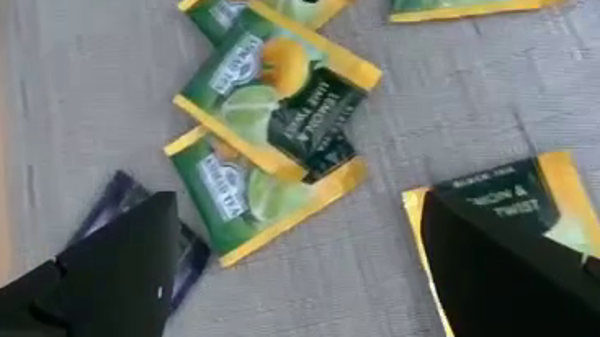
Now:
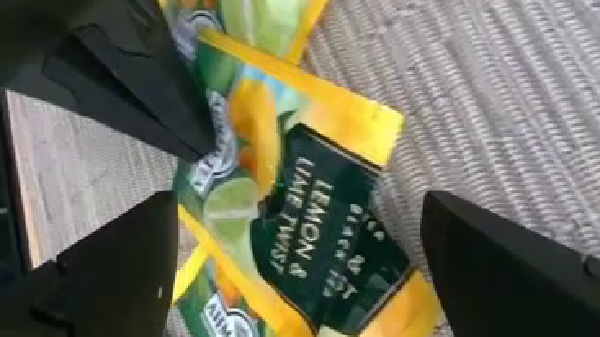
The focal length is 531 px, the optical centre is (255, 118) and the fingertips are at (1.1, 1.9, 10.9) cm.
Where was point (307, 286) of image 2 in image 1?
[307, 146]
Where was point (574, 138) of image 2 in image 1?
[445, 94]
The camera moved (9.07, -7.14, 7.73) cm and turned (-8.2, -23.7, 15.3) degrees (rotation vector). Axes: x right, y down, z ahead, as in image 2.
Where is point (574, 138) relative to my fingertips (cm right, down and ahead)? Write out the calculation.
Match in image 1: (445, 94)
Lens distortion: small
Corrected for the turn = (445, 94) rotated by (8.2, 23.7, -15.3) degrees = (733, -104)
Parallax in y = -104 - 138 = -242 px
Pixels from centre = -104 - 118 = -222 px
Depth = (focal length * move down - pixels from centre * move ahead) / parallax = (531 * (-7.14) - (-222) * 7.73) / (-242) = (-3791.34 - (-1716.06)) / (-242) = -2075.28 / (-242) = 8.6 cm
Right of the camera = (x - centre x) * depth / focal length = (574 - 255) * 8.6 / 531 = 5.2 cm
Down from the camera = (y - centre y) * depth / focal length = (138 - 118) * 8.6 / 531 = 0.3 cm
From the fingertips = (right, down, depth) - fingertips = (5.2, 0.3, 8.6) - (1.1, 1.9, 10.9) = (4.1, -1.6, -2.3) cm
Is that point where the fingertips would close? no
